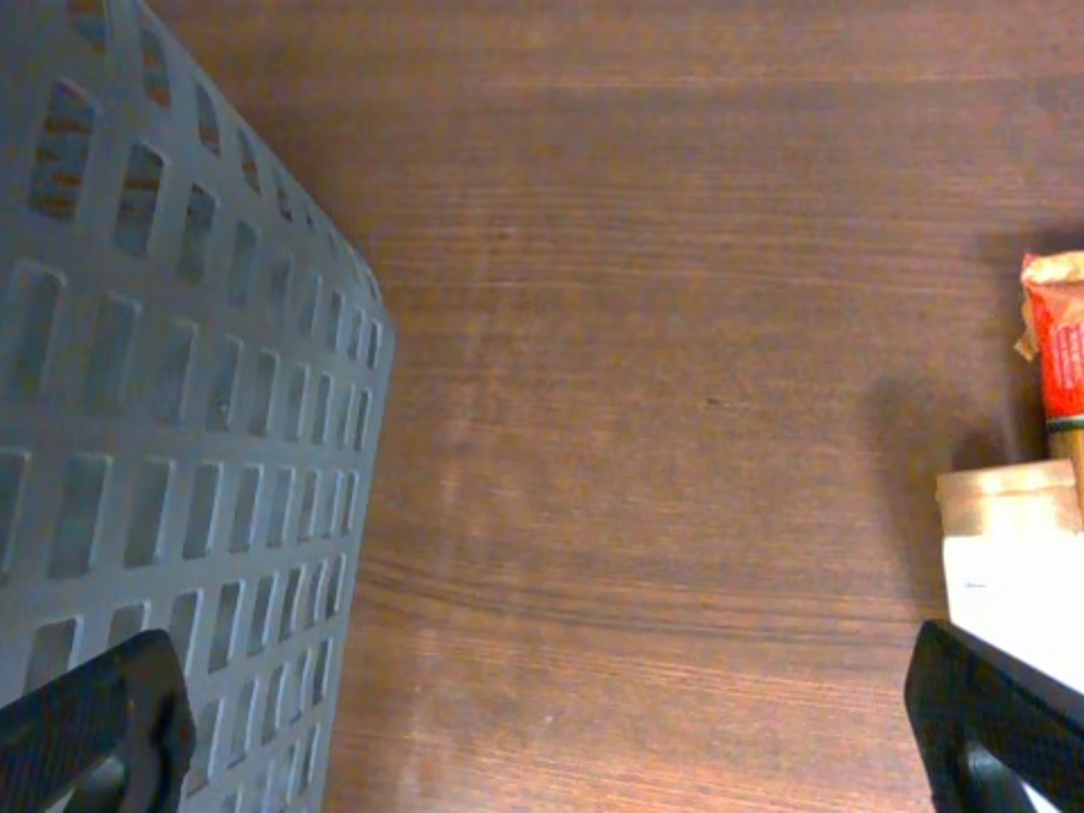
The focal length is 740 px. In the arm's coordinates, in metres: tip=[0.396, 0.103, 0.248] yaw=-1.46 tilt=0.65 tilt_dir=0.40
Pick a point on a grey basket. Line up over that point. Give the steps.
Grey basket: at (109, 470)
Spot straight below the gripper: (664, 565)
Gap right in the image: about -0.116 m
Gap up in the image: about 0.029 m
Image right, in the arm's axes = (cos(yaw), sin(yaw)) = (cos(-1.46), sin(-1.46)) = (0.111, -0.994)
Image up, in the arm's axes = (-sin(yaw), cos(yaw)) = (0.994, 0.111)
Move = gap right * image right + gap up * image up = -0.116 * (0.111, -0.994) + 0.029 * (0.994, 0.111) = (0.016, 0.119) m
Goal = tip + move = (0.396, 0.103) + (0.016, 0.119) = (0.412, 0.222) m
Length of the move = sqrt(0.016^2 + 0.119^2) = 0.120 m
Lined up already (within 0.02 m)? 0.120 >= 0.02, so no
